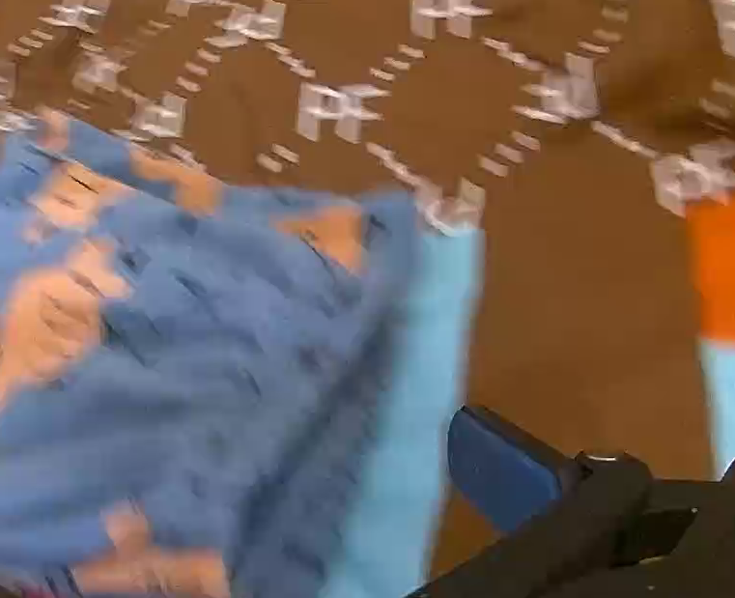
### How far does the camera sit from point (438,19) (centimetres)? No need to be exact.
About 31 centimetres

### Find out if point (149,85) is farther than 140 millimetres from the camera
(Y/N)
Y

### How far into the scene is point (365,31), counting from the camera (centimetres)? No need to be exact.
About 32 centimetres

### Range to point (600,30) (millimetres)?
About 271 millimetres

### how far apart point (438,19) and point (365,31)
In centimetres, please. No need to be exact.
About 3 centimetres

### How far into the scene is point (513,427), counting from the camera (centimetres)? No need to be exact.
About 12 centimetres

